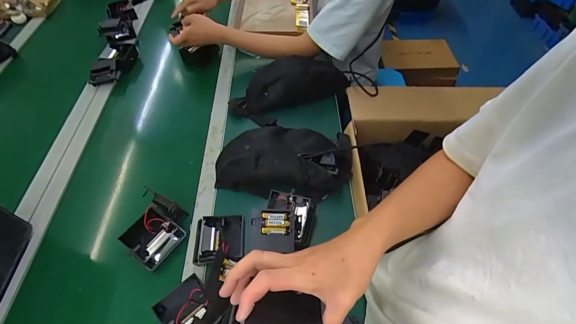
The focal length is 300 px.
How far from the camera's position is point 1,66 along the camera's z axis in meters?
0.977

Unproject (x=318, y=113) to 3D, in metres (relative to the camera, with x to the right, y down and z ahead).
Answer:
(0.082, -0.133, 0.816)

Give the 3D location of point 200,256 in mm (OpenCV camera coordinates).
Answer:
(-159, 173, 550)

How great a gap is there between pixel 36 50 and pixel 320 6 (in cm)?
104.2

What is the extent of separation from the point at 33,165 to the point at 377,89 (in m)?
1.158

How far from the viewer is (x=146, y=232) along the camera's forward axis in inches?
23.68

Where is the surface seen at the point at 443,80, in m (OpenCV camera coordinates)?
(0.846, -0.445, 1.635)

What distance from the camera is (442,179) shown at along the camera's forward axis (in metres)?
0.373

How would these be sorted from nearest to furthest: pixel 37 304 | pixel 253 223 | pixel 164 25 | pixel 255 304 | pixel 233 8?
pixel 255 304, pixel 253 223, pixel 37 304, pixel 233 8, pixel 164 25

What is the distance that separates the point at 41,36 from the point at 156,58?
1.657 feet

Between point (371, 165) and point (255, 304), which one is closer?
point (255, 304)

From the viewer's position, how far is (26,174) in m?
1.022

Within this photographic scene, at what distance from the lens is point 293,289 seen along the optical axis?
281mm

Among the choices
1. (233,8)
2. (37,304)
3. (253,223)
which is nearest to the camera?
(253,223)

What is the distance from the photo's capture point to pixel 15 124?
1002 millimetres

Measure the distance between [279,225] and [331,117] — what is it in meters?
0.365

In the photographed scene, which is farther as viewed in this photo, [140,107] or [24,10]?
[24,10]

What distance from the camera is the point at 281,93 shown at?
792 mm

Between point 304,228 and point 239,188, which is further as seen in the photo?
point 239,188

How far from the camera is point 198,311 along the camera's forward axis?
0.505m

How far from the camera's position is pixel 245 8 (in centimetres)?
107.4

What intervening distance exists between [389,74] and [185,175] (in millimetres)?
1026

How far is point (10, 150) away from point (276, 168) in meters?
0.962
